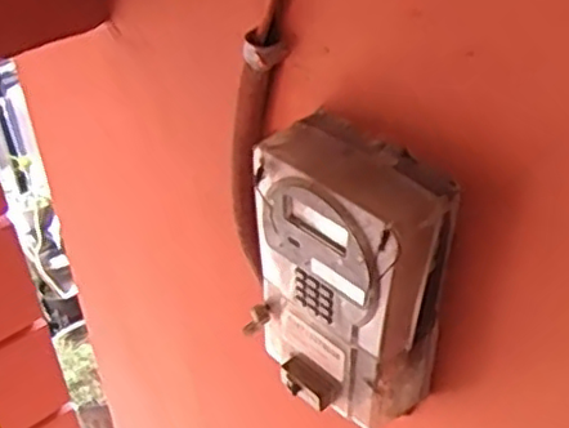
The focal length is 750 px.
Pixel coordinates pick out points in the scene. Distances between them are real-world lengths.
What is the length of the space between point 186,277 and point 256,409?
245 millimetres

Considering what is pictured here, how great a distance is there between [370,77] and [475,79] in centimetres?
8.1

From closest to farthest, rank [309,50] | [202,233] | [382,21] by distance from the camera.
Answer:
[382,21], [309,50], [202,233]

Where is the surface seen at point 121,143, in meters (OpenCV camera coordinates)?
(-0.191, -0.082, 0.918)

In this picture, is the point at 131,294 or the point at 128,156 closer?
the point at 128,156

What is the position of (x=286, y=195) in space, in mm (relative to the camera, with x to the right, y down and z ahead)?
(2, -12, 506)

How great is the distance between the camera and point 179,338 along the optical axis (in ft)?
3.646

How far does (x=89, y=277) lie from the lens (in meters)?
1.053

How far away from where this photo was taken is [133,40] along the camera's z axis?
0.803 metres

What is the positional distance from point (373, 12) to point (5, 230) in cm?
139.9

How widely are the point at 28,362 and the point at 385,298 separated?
1610 millimetres

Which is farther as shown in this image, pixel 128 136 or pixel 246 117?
pixel 128 136

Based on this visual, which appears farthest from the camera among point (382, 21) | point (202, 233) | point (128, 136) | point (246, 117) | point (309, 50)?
point (202, 233)

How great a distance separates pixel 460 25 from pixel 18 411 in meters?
1.841

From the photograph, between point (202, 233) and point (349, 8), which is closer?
point (349, 8)

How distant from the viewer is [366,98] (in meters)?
0.501

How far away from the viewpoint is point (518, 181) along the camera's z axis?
1.430ft

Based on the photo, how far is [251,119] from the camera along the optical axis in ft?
1.913

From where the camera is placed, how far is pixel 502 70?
1.366 feet

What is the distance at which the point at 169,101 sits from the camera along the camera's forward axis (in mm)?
884

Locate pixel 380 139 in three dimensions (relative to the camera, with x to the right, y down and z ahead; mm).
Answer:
(64, -49, 504)

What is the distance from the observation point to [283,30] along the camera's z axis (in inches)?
20.62

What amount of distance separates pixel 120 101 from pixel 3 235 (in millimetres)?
934
